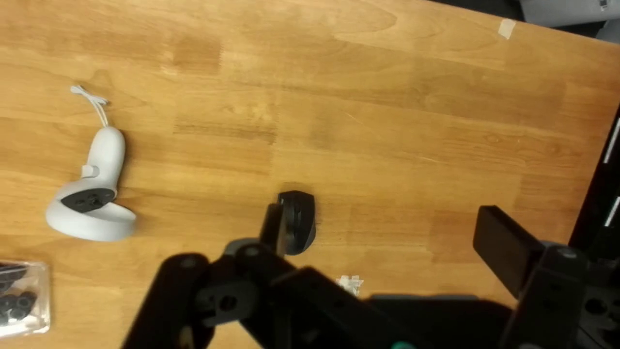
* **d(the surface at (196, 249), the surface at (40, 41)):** 12.6 in.
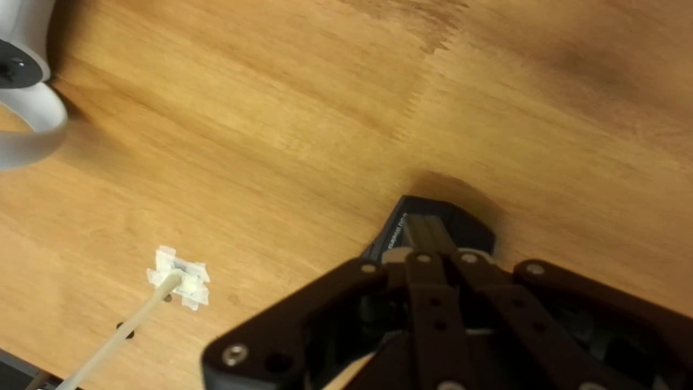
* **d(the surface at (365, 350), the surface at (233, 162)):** 6.0 in.
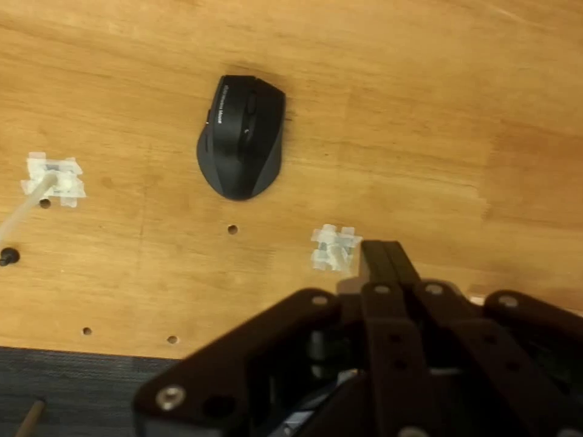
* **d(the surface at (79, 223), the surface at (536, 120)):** 16.5 in.
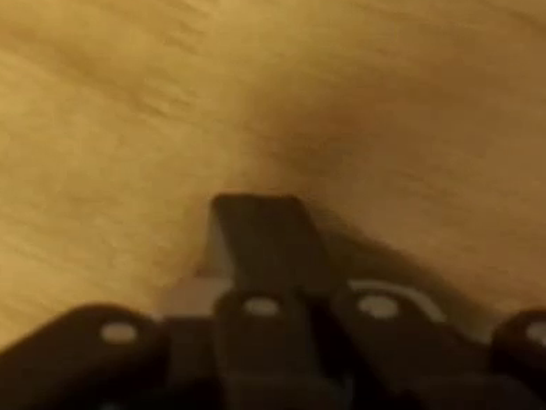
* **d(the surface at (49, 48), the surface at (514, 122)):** 3.1 in.
